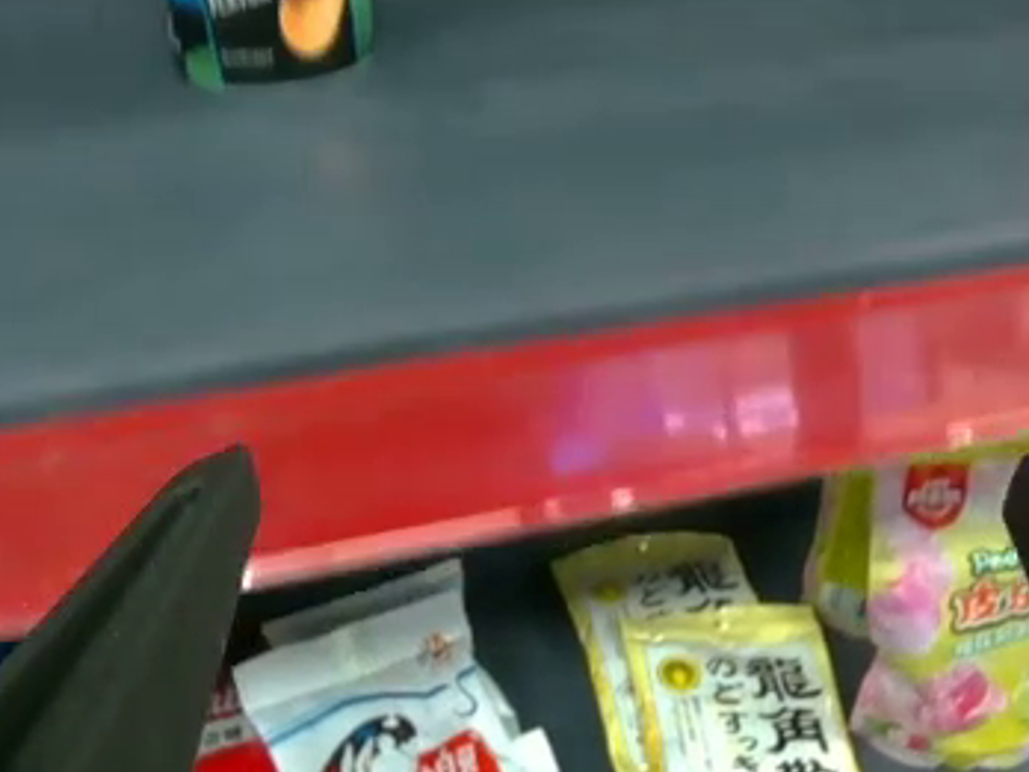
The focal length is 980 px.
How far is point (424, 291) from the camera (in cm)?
22.0
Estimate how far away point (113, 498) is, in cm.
19.5
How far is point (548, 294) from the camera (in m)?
0.217
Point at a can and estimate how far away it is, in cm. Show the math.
Position in the image: (255, 28)
Edge pixels: (170, 34), (371, 34)
Size in the image = 371 − 170 = 201 px
Real size ≈ 6.2 cm
Distance = focal length × real size / size in the image = 980 × 6.2 / 201 = 30.2 cm
